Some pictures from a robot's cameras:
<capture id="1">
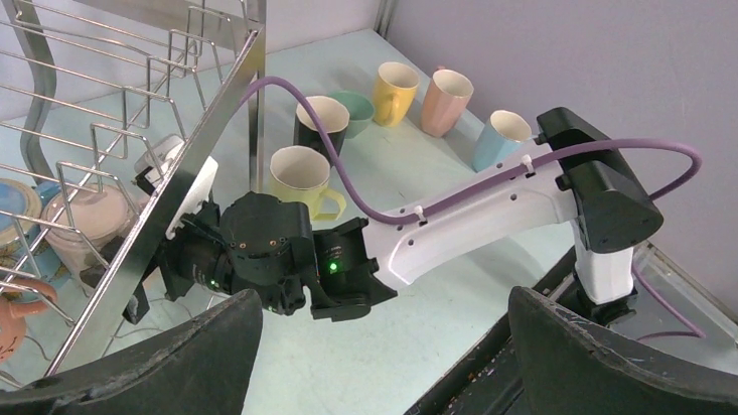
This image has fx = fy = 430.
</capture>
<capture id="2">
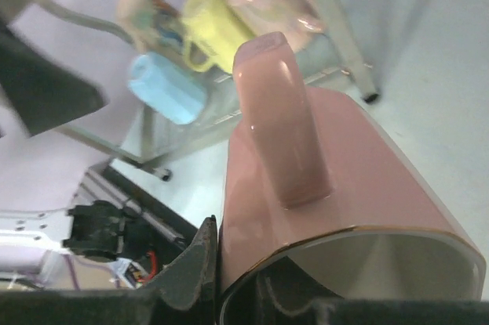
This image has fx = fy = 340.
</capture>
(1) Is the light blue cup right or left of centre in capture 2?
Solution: Left
